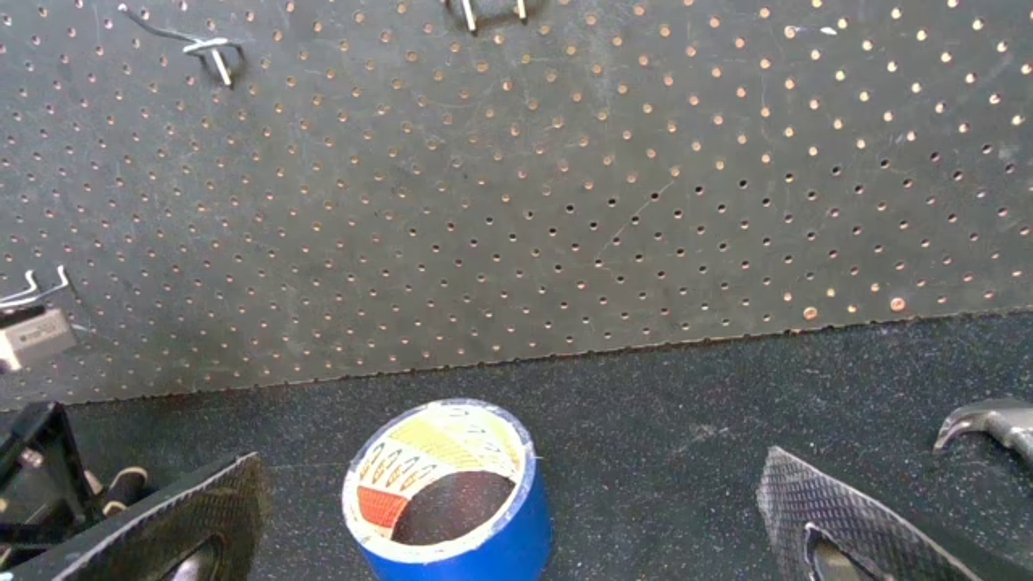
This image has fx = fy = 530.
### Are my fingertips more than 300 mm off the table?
No

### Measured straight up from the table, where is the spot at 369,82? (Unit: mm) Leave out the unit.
193

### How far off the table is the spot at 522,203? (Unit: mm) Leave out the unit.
110

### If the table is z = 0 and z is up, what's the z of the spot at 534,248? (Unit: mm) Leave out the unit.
80

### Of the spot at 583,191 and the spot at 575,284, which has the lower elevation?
spot at 575,284

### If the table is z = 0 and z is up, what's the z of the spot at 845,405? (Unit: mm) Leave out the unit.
0

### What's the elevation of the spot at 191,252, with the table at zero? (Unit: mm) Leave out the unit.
111

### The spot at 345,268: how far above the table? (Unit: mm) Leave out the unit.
84

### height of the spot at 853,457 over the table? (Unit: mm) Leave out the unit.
0

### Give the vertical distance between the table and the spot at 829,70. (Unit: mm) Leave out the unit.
155

